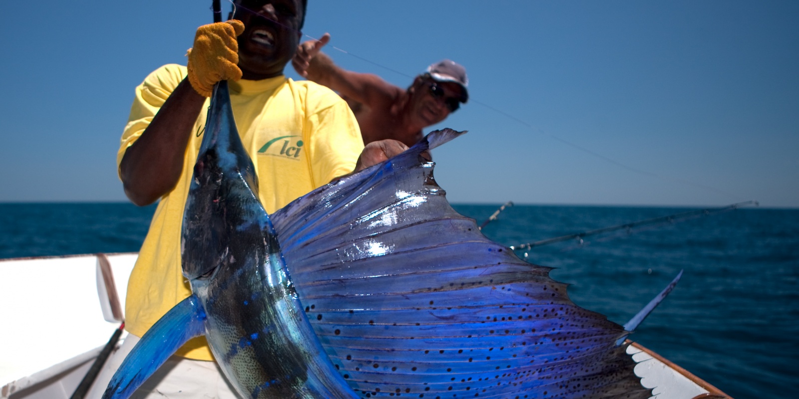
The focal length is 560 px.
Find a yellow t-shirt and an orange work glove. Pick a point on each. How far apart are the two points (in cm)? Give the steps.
Yellow t-shirt: pixel (277, 153), depth ≈ 129.5 cm
Orange work glove: pixel (214, 55), depth ≈ 105.9 cm
Difference across the image ≈ 18.1 cm
Depth difference = 129.5 - 105.9 = 23.6 cm
Straight-line distance = sqrt(difference across the image^2 + depth difference^2) = sqrt(18.1^2 + 23.6^2) = 29.7 cm
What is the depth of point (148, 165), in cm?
120.4
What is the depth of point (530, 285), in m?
0.897
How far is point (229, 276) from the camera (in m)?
0.892
